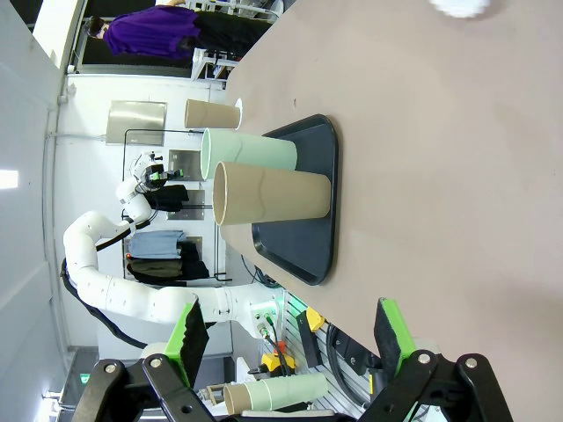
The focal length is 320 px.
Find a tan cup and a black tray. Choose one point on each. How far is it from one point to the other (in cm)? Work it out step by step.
Tan cup: pixel (251, 193), depth ~ 39.2 cm
Black tray: pixel (297, 245), depth ~ 55.3 cm
Offset across the image ~ 9.9 cm
Depth offset = 55.3 - 39.2 = 16.1 cm
Total distance = sqrt(offset across the image**2 + depth offset**2) = sqrt(9.9**2 + 16.1**2) = 18.9 cm
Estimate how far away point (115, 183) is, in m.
3.767
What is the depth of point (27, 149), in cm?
266.3
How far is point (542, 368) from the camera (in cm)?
17.0
